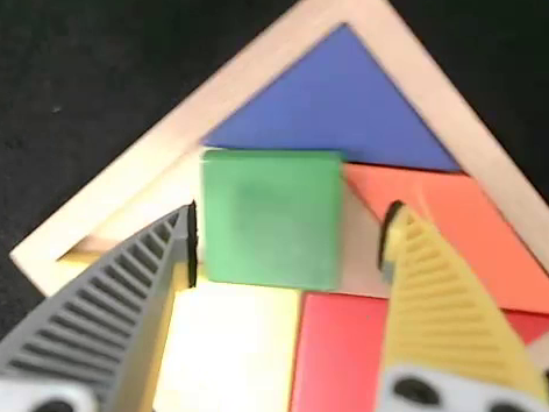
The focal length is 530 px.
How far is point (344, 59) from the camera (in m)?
0.135
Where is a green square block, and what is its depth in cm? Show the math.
Location: (273, 203)
Opposite edges: (205, 219), (339, 221)
Span in pixels = sqrt((339 - 205)^2 + (221 - 219)^2) = 134 px
True span ≈ 3.5 cm
Depth = focal length * true span / span in pixels = 530 * 3.5 / 134 = 13.8 cm
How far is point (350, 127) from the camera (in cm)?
13.8
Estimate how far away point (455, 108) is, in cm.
13.5
